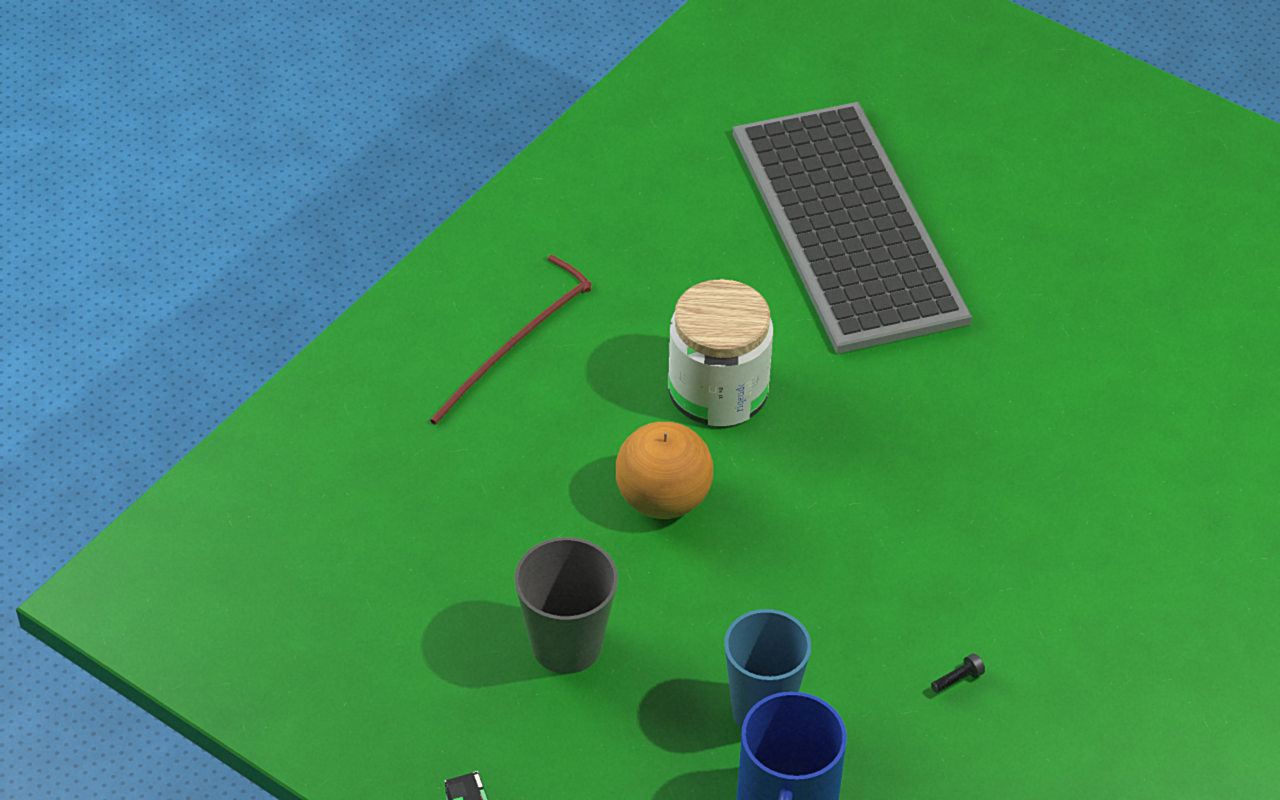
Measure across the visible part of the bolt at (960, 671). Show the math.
Actual span ≈ 4.7 cm
Endpoints: (931, 687), (982, 661)
Apparent span = √((982 - 931)² + (687 - 661)²) = 57 px
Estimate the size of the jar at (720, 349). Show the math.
Actual span ≈ 12.8 cm
Endpoints: (717, 425), (723, 280)
Apparent span = √((723 - 717)² + (425 - 280)²) = 145 px
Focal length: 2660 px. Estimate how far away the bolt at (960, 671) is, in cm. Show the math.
Distance = focal length · actual span / apparent span = 2660 · 4.7 / 57 = 219.3 cm
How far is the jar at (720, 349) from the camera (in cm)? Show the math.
Distance = focal length · actual span / apparent span = 2660 · 12.8 / 145 = 234.8 cm
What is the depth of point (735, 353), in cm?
227.5
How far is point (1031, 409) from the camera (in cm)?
236.6
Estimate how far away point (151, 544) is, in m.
2.251
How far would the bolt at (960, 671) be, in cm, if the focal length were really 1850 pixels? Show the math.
Distance = focal length · actual span / apparent span = 1850 · 4.7 / 57 = 152.5 cm
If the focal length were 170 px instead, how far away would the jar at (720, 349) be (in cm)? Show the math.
Distance = focal length · actual span / apparent span = 170 · 12.8 / 145 = 15.0 cm
